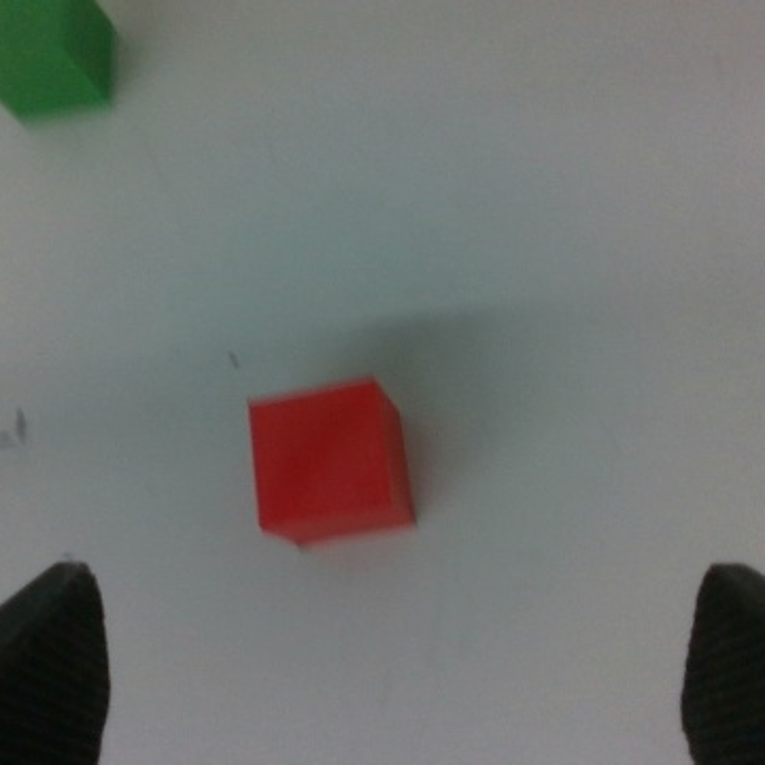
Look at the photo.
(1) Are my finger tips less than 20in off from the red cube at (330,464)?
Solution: yep
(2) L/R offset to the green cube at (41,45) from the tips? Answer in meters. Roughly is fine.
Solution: left: 0.15
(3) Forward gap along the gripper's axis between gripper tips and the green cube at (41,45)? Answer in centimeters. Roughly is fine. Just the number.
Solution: 37
